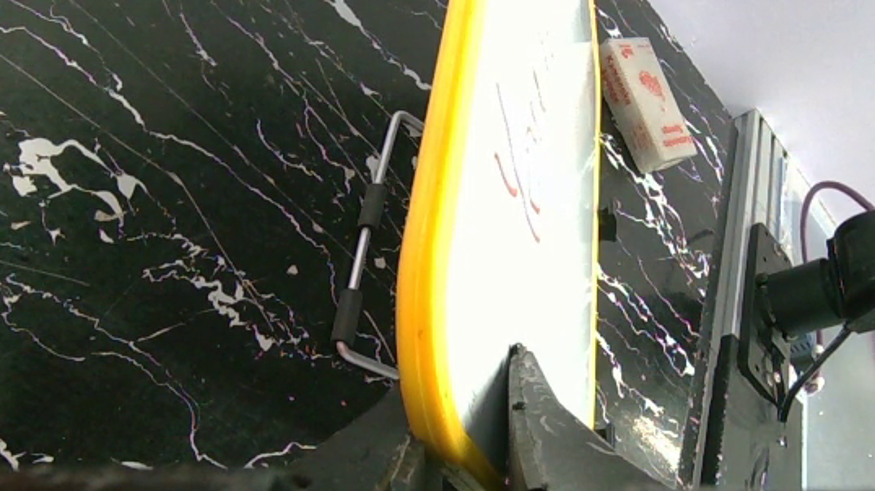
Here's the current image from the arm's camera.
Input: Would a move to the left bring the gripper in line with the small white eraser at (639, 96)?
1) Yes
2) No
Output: 2
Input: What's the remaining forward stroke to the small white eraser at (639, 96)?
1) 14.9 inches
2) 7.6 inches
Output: 1
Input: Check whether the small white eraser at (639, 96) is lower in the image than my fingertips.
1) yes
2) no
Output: 2
